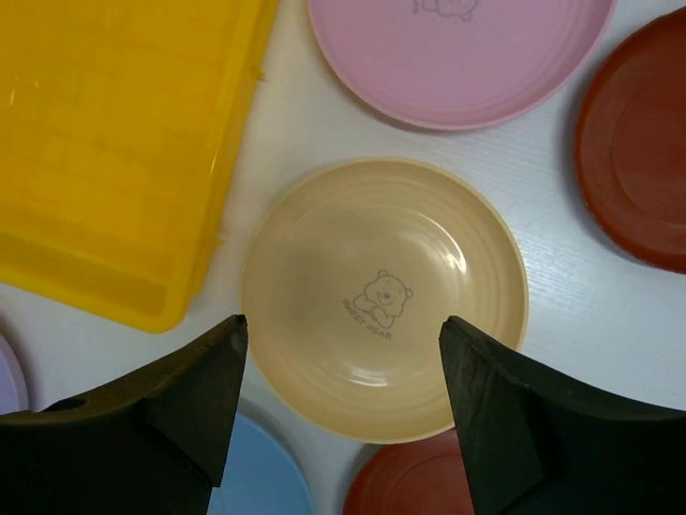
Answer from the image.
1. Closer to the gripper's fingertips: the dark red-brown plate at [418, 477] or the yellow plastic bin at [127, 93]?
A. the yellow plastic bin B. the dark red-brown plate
B
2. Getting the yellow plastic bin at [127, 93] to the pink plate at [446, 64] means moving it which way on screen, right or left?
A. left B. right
B
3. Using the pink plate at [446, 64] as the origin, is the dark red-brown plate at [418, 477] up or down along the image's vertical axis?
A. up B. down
B
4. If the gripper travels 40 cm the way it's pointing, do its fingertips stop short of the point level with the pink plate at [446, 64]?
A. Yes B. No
B
